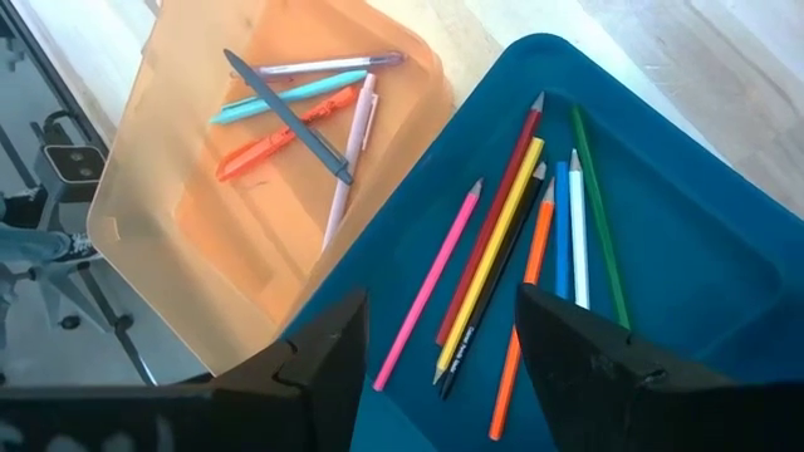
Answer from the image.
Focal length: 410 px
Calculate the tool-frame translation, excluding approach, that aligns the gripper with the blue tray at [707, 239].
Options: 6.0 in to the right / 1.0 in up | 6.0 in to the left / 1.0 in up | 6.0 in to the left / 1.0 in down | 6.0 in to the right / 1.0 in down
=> 6.0 in to the right / 1.0 in down
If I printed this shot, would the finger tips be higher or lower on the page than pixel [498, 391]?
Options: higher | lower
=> higher
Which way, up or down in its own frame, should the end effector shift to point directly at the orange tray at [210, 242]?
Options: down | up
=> down
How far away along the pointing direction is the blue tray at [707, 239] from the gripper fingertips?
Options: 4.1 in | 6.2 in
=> 4.1 in
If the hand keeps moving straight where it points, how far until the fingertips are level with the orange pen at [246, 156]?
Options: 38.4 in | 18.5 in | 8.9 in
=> 8.9 in
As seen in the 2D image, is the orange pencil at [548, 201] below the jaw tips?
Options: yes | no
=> no
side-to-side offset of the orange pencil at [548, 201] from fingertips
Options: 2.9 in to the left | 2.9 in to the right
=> 2.9 in to the right
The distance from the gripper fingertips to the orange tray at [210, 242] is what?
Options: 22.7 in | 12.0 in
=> 12.0 in
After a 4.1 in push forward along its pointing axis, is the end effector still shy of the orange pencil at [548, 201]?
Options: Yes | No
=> Yes
